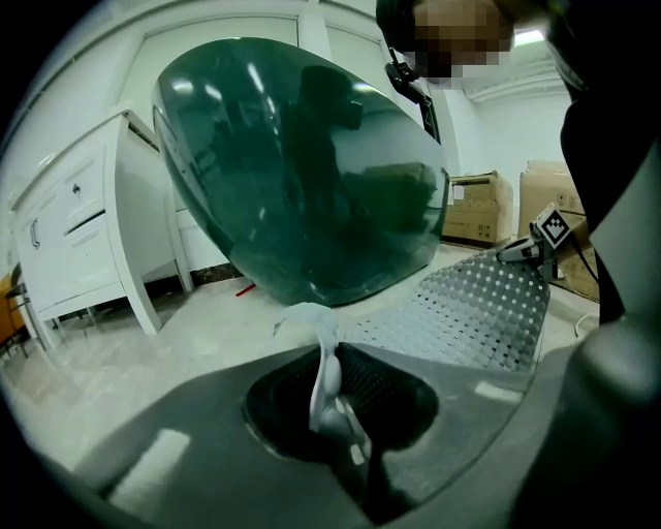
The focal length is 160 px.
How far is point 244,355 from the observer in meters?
0.27

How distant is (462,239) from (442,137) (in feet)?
5.06

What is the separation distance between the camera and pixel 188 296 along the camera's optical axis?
0.55 metres

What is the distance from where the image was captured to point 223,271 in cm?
69.9

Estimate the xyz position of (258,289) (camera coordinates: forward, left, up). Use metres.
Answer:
(0.581, 0.293, -0.100)

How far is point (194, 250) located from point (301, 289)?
2.192 ft

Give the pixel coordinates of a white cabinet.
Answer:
(77, 238)

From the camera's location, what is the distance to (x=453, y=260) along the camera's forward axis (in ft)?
2.35

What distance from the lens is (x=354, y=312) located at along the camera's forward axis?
410 millimetres

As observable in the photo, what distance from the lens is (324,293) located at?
404 millimetres

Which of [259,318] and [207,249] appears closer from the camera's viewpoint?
[259,318]

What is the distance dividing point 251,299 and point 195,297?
30.0cm

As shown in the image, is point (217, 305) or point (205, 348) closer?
point (205, 348)

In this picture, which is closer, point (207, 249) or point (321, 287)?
point (321, 287)

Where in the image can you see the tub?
(298, 176)

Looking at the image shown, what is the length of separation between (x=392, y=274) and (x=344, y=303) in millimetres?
187

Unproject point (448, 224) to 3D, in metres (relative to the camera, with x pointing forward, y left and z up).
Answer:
(1.039, -0.911, 0.314)

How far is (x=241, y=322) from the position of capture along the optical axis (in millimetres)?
382

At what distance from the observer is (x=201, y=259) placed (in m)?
0.65
